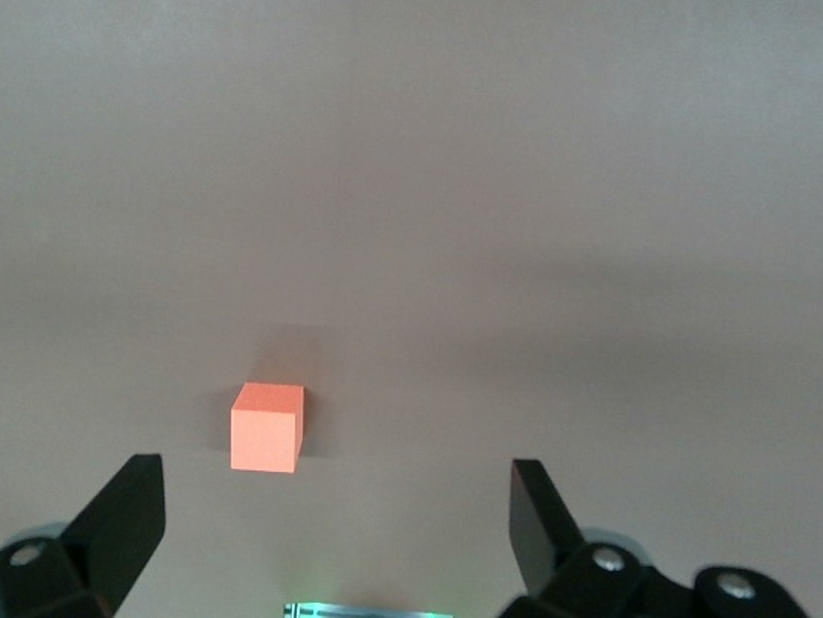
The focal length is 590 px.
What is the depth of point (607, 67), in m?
0.526
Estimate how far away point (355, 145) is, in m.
0.543
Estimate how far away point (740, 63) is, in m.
0.525
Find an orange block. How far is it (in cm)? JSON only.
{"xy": [266, 411], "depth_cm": 55.4}
